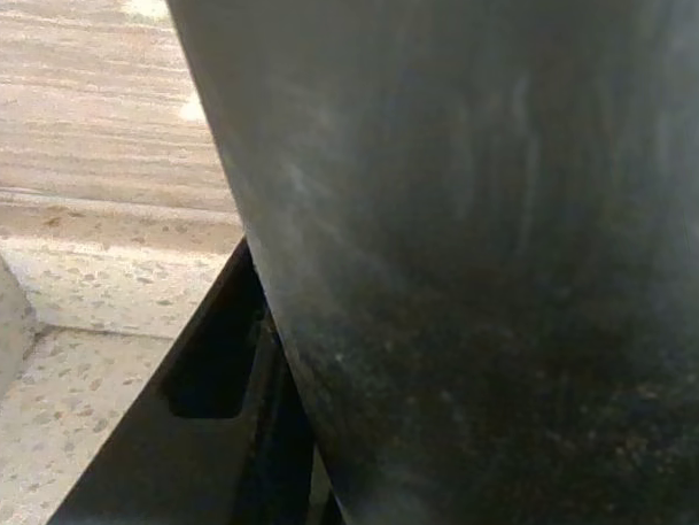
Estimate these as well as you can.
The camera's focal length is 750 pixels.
Query: Is pixel x=320, y=394 farther from the camera than pixel x=70, y=346, or is it the other way around?
Result: pixel x=70, y=346
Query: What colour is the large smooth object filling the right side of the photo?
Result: Dark grey
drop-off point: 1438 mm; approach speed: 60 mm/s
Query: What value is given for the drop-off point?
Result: 1438 mm
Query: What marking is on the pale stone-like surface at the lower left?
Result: Small brownish-grey speckles
Query: What depth does the camera see pixel x=468, y=371 at?
Result: approx. 2.6 inches
Query: Guess how far the spot seen at x=531, y=99 is from the lens.
Result: approx. 1.8 inches
Query: Could you work out the distance between the spot seen at x=531, y=99 and pixel x=191, y=498?
Result: approx. 2.3 inches
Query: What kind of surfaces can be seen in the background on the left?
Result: There is a pale speckled surface with a step or ledge, and a streaked beige surface above it.
